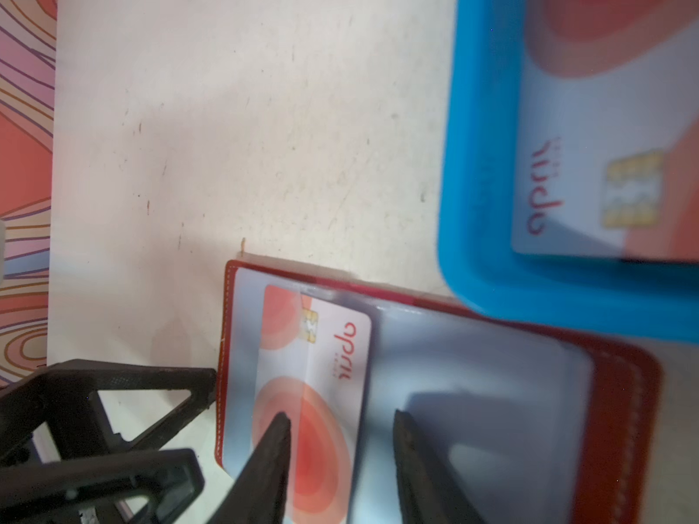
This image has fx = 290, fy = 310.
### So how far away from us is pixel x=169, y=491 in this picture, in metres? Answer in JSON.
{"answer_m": 0.093}

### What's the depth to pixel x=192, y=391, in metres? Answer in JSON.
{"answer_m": 0.154}

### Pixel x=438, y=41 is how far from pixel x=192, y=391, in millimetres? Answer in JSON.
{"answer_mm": 183}

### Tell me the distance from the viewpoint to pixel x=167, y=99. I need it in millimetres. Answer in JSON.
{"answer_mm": 202}

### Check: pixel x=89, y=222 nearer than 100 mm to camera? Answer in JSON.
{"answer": false}

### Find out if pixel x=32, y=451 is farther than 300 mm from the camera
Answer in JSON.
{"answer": false}

